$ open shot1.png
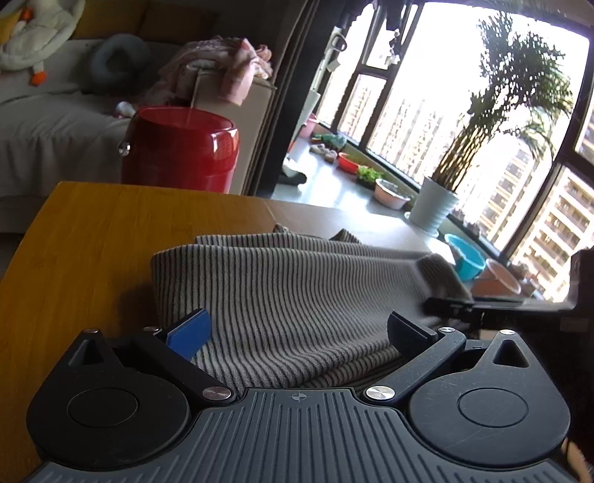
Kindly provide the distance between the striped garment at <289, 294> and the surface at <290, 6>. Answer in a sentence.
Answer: The distance is about 3.6 feet.
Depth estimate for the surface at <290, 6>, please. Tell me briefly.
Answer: Approximately 2.5 feet.
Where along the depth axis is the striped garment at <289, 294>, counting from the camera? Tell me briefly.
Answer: Roughly 0.6 feet from the viewpoint.
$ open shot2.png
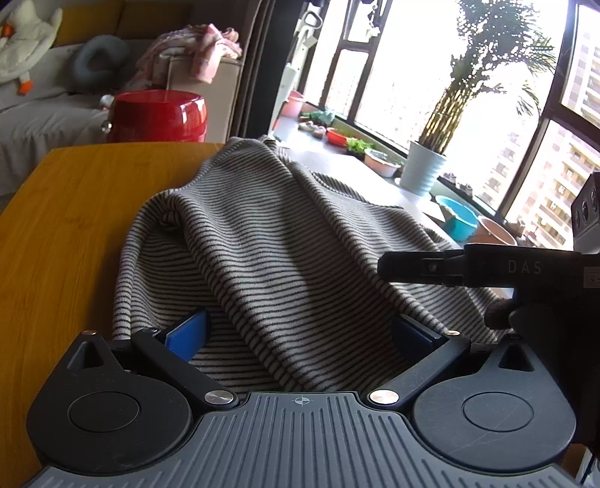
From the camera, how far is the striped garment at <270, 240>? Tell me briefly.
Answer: 0.6 feet, roughly.
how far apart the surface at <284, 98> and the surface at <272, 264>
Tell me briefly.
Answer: Looks like 6.1 feet.
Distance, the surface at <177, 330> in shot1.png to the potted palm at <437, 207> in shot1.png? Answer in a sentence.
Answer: It's about 6.5 feet.
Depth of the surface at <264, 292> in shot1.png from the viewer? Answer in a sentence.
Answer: Its depth is about 0.6 feet.
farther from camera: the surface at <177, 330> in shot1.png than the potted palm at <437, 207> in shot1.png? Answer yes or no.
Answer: no
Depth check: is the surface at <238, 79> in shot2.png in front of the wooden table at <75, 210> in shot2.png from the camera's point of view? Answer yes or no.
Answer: no
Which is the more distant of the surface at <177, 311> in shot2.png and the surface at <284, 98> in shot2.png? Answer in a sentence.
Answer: The surface at <284, 98> in shot2.png is the farther one.
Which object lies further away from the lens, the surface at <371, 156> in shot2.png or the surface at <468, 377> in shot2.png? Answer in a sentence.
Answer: That would be the surface at <371, 156> in shot2.png.
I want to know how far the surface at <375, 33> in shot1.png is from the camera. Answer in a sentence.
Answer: That's 8.5 feet.
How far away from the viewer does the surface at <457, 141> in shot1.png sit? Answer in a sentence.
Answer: The camera is 5.5 feet from the surface at <457, 141> in shot1.png.
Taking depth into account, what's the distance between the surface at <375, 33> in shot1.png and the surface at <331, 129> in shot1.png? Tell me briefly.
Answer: Best guess: 4.8 feet.
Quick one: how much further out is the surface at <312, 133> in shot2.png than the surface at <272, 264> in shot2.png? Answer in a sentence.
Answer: The surface at <312, 133> in shot2.png is farther by 8.9 feet.
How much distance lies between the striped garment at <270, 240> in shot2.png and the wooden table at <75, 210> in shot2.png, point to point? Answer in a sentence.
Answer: My estimate is 0.6 feet.
